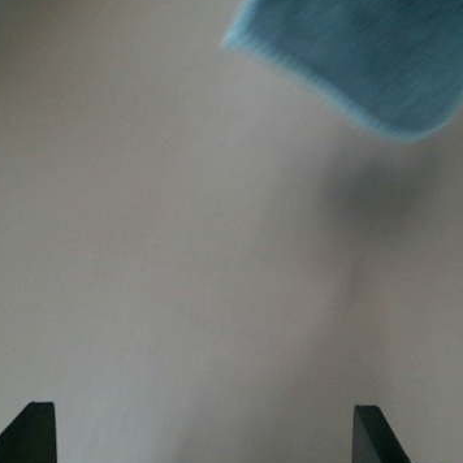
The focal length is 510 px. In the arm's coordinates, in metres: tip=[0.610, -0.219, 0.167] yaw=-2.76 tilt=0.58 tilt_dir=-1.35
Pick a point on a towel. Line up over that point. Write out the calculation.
Towel: at (385, 5)
Going straight down, the gripper lands at: (196, 452)
Gap right in the image ≈ 0.082 m
Gap up in the image ≈ 0.181 m
Image right, in the arm's axes = (cos(yaw), sin(yaw)) = (cos(-2.76), sin(-2.76)) = (-0.928, -0.372)
Image up, in the arm's axes = (-sin(yaw), cos(yaw)) = (0.372, -0.928)
Move = gap right × image right + gap up × image up = 0.082 × (-0.928, -0.372) + 0.181 × (0.372, -0.928) = (-0.009, -0.198) m
Goal = tip + move = (0.610, -0.219) + (-0.009, -0.198) = (0.601, -0.417) m
Distance to move = √((-0.009)² + (-0.198)²) = 0.198 m
Lined up already (within 0.02 m)? 0.198 ≥ 0.02, so no
